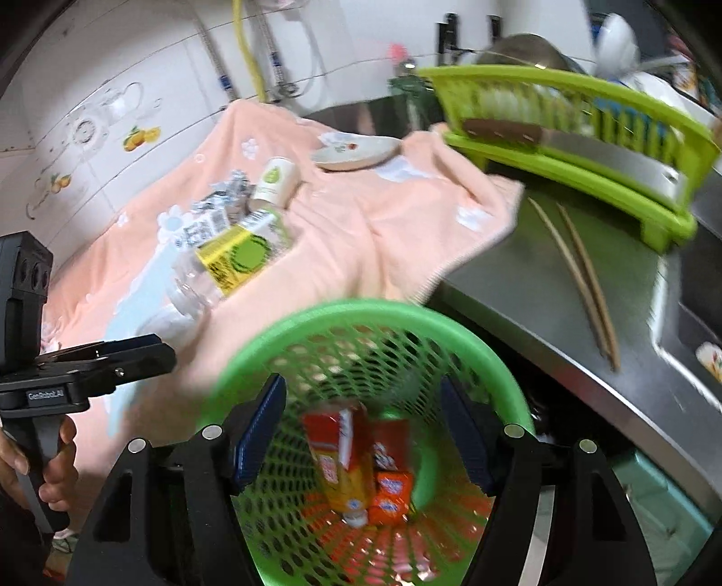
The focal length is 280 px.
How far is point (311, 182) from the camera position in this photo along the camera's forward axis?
0.456m

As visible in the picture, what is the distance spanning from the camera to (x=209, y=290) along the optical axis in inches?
10.87

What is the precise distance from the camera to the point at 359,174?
452 mm

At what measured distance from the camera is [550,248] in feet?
0.752

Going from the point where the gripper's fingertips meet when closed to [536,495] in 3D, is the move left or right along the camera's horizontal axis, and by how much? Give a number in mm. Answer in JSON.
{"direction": "right", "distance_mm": 41}

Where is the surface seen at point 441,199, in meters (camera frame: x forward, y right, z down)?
(0.313, 0.101, -0.132)

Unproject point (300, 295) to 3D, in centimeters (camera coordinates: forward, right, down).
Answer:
(26.4, -5.7, -1.0)

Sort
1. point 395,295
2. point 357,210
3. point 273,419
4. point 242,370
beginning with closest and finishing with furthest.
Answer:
point 273,419 < point 242,370 < point 395,295 < point 357,210

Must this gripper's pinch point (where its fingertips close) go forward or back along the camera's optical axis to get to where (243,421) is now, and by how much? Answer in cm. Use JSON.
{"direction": "back", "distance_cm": 5.1}

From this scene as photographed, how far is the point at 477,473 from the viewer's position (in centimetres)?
6.6

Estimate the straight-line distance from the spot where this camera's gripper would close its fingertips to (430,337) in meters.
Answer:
0.121

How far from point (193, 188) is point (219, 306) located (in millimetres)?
424

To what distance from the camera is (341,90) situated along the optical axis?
0.571m

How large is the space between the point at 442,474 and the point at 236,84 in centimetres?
88.6

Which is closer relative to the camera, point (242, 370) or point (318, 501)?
point (242, 370)

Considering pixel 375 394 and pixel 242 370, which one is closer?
pixel 242 370

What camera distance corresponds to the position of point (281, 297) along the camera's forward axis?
0.268 m

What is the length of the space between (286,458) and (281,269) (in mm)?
222

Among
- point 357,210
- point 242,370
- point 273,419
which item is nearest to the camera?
point 273,419

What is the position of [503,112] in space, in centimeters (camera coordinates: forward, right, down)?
(25.4, 18.3, -24.9)

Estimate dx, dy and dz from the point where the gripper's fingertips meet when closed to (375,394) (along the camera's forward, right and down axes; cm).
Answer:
(23.4, 2.0, 8.4)

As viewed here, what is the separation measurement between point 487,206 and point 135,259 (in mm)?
708

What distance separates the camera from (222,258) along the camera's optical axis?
26.6 cm

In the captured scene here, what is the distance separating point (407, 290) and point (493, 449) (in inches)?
7.89

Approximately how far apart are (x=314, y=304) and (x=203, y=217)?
0.235m

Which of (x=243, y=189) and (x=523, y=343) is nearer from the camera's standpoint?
(x=523, y=343)

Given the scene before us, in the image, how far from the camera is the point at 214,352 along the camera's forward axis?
0.795 ft
